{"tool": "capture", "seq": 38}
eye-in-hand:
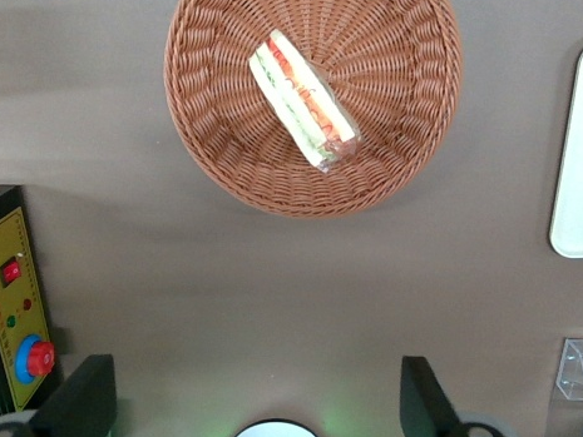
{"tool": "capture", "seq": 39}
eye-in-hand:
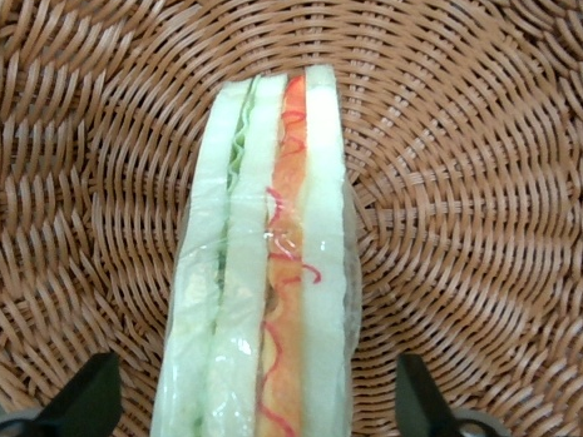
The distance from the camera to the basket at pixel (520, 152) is 0.198 m.
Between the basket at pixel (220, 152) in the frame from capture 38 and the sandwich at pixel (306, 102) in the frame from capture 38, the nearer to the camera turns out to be the sandwich.
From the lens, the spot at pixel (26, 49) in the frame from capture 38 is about 0.522 m away.
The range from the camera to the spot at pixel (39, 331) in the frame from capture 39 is 0.207 m.
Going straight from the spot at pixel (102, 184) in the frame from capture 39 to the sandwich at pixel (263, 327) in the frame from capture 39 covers 0.126 m.
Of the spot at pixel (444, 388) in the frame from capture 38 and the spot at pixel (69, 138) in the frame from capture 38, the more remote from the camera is the spot at pixel (444, 388) in the frame from capture 38.
